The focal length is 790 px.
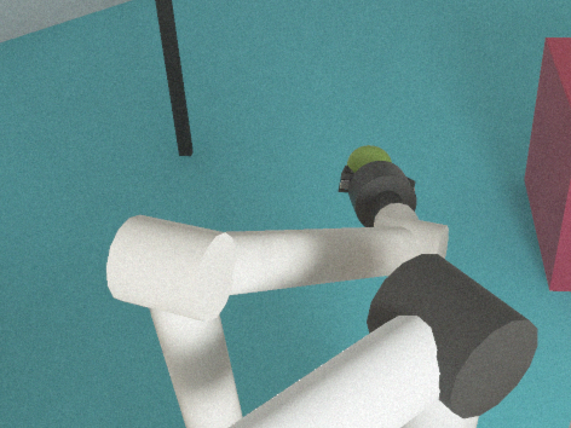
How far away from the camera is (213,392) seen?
2.213 feet

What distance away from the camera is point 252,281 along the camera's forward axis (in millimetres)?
647

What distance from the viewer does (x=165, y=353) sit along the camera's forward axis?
2.139 ft

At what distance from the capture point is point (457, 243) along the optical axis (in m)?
2.654

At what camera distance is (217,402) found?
685 mm

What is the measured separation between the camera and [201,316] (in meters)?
0.583

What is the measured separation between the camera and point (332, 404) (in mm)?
521

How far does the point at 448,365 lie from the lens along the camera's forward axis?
1.787 ft

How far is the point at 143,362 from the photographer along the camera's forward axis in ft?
7.481
